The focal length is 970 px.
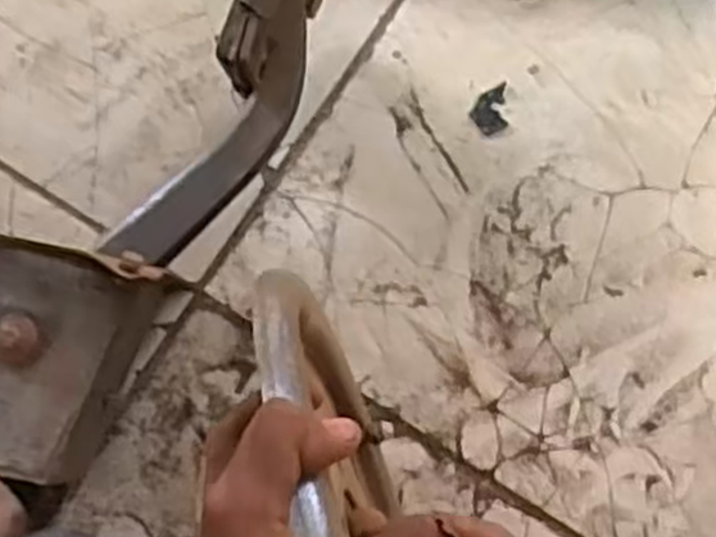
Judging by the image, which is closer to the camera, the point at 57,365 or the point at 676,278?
the point at 57,365

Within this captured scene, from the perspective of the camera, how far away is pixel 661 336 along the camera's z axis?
2.010 ft

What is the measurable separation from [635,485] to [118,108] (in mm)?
416

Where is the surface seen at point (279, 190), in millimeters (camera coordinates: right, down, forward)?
(-51, -51, 642)

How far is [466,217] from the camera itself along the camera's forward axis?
0.633 meters

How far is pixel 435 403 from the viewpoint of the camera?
0.614m

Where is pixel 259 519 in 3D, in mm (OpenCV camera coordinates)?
(-30, 79, 299)

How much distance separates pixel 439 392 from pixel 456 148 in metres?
0.162

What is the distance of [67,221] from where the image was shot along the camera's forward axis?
0.641 meters

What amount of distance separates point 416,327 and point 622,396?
14.0 cm

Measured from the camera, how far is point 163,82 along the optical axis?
65.6 cm

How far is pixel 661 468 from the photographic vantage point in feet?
1.967

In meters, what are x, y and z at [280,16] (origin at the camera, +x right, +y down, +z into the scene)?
(-0.045, -0.148, 0.582)

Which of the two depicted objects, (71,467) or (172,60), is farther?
(172,60)

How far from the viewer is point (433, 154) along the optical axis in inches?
25.28

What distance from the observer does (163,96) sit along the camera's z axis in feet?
2.146

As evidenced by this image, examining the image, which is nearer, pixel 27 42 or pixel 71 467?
pixel 71 467

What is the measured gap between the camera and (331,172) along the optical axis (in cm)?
64.3

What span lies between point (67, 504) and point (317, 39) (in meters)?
0.340

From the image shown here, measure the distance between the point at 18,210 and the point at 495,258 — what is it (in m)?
0.312

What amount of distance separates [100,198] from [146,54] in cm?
10.1
